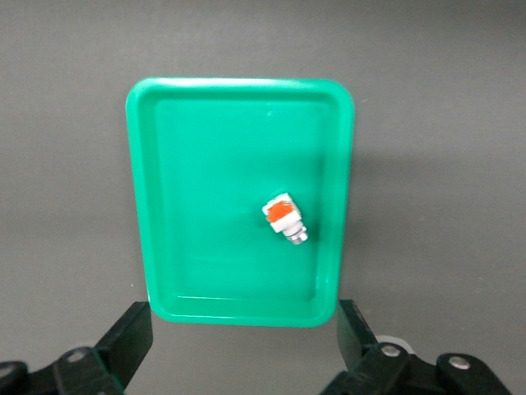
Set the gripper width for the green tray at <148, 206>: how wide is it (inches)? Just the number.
10
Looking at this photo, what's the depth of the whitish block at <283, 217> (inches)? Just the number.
16
